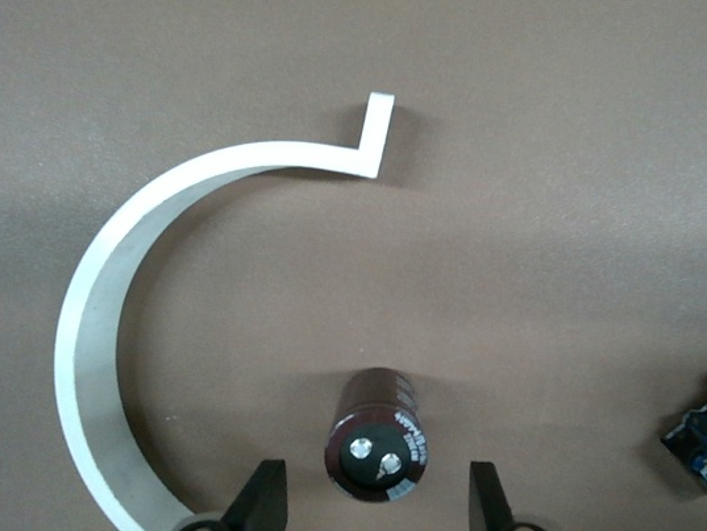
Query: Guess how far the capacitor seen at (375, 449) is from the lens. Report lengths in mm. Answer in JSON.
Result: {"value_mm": 143}
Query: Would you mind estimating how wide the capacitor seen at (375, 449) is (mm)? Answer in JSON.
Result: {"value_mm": 28}
